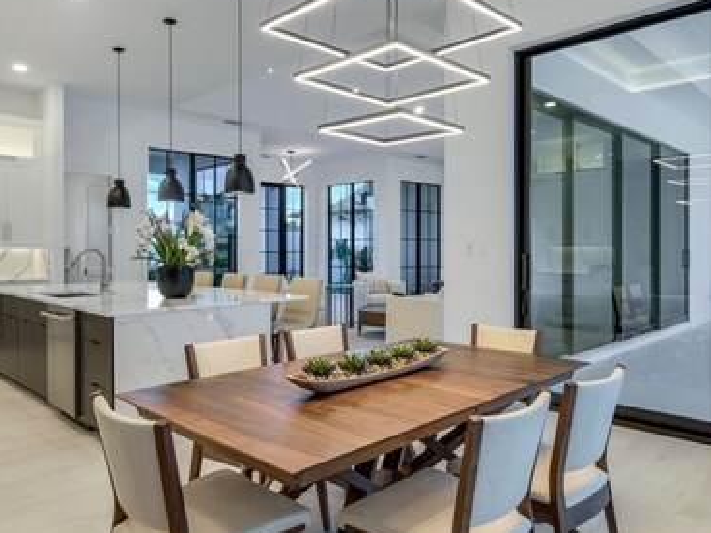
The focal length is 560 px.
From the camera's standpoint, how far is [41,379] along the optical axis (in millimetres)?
4461

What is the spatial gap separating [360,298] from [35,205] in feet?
16.5

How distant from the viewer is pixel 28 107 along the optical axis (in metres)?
7.46

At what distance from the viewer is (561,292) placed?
449 cm

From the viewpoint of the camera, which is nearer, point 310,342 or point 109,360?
point 310,342

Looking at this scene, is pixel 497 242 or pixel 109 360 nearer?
pixel 109 360

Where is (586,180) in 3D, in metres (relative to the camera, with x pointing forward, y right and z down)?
(4.38, 1.82, -0.68)

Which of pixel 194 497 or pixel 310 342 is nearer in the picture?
pixel 194 497

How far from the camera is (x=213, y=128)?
9.31 metres

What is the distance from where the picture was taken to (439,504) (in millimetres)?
1794

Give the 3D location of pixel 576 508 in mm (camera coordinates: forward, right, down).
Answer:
(1970, 778, 850)

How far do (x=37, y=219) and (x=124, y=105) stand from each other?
2.05 metres

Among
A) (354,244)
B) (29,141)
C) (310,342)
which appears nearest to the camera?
(310,342)

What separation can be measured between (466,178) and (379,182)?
7.35m

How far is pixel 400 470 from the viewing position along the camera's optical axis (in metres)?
2.49

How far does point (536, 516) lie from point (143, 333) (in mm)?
2698

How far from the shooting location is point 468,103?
4.67 meters

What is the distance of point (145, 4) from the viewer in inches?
190

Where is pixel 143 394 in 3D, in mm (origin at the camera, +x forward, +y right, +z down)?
(2110, -782, 476)

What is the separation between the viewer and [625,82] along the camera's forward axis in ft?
13.6

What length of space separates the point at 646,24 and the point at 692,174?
1107 millimetres

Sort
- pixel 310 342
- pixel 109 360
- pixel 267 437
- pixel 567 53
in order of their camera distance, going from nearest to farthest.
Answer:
pixel 267 437 < pixel 310 342 < pixel 109 360 < pixel 567 53

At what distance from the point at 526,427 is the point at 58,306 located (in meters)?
3.65
